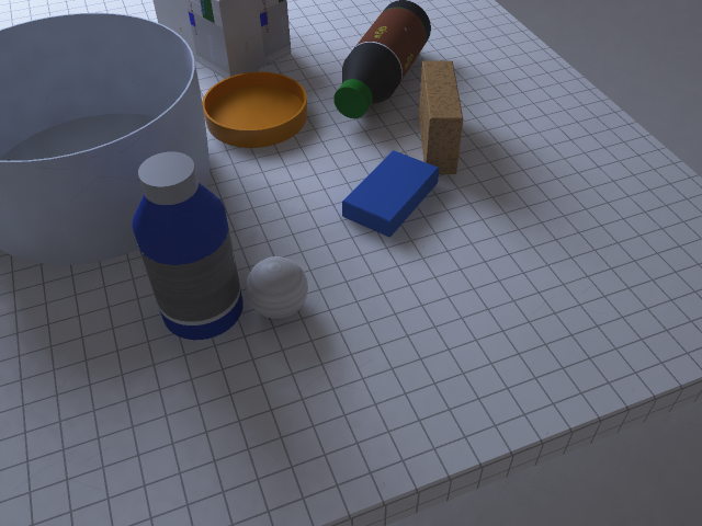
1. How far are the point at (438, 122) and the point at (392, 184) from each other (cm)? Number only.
5.7
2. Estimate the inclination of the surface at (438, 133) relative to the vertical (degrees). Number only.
0
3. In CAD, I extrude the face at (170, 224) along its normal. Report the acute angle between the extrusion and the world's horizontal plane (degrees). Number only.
30
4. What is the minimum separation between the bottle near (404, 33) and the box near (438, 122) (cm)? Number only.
2.3
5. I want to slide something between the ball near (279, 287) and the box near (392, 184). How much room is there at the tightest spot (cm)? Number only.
7.5
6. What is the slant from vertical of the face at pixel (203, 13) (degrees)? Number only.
0
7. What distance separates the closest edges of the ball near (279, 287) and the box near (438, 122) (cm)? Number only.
15.3
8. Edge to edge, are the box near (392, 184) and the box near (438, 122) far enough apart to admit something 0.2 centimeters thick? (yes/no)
yes
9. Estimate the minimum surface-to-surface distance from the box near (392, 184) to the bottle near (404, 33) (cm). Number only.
5.1
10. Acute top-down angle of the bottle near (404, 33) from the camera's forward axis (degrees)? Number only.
23
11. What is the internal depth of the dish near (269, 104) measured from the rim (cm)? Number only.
1.4
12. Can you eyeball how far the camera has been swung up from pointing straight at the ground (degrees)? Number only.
43
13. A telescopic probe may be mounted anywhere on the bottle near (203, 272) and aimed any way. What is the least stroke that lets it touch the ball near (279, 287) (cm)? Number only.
0.5
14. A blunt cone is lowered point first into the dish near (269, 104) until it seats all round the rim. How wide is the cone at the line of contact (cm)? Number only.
8.6
